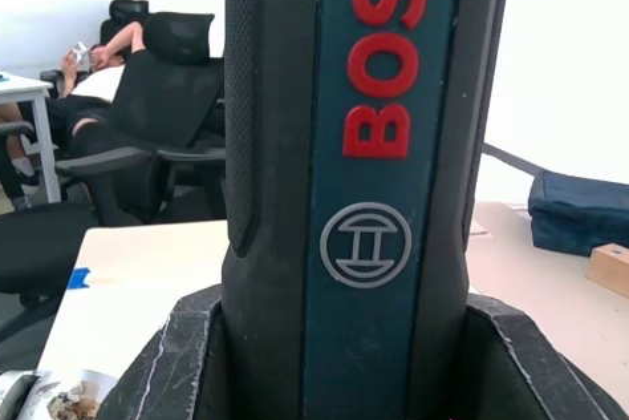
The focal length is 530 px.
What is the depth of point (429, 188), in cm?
6.4
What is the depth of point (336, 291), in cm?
6.7
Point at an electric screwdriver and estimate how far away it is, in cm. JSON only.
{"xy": [362, 29], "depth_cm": 5.8}
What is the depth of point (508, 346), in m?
0.069
